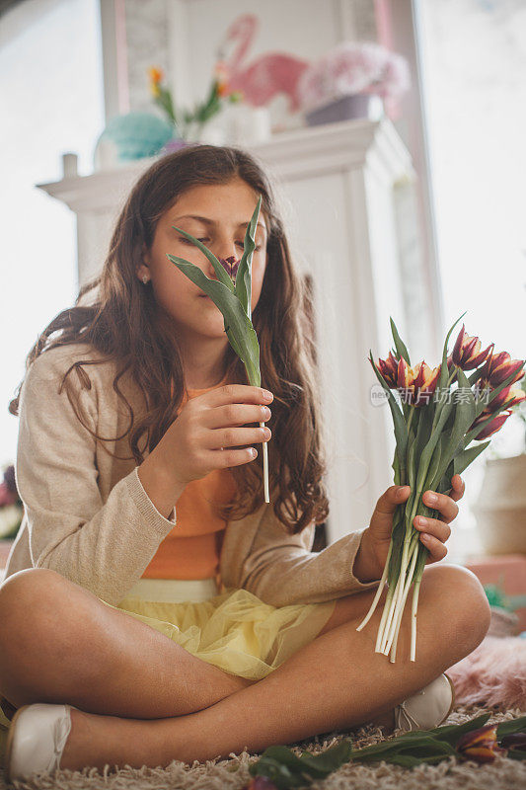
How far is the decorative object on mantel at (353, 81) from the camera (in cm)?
223.6
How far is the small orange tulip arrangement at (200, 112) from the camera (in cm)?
238.3
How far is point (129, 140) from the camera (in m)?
2.346
